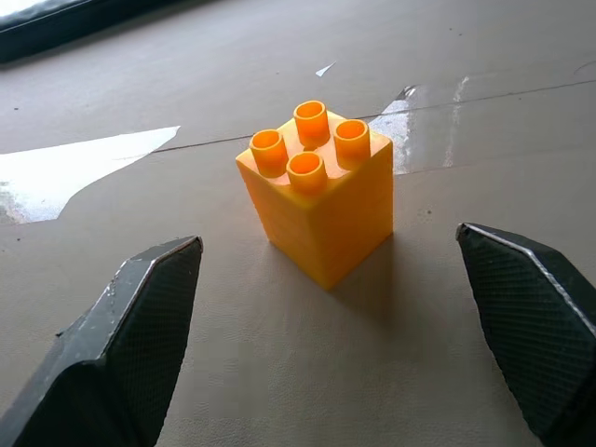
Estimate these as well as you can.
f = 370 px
Operator: By what amount is the spot at pixel (352, 36) deeper than the spot at pixel (287, 315)? No need to be exact.
Robot: Roughly 5 inches.
Operator: What depth does the camera see the yellow cube near (317, 191) at? No need to be exact.
Robot: Around 3 inches.
Operator: Estimate depth: the spot at pixel (423, 194). No need to be exact.
Robot: Looks like 5 inches.
Operator: How far away from the viewer does the spot at pixel (366, 96) sit? No need to be exact.
Robot: Its depth is about 7 inches.
Operator: Give me the depth of the spot at pixel (417, 233). No need to be exact.
Robot: The depth is 5 inches.
Operator: Please compare the spot at pixel (94, 265) and the spot at pixel (454, 406) and say which is nearer to the camera.
Robot: Looks like the spot at pixel (454, 406).
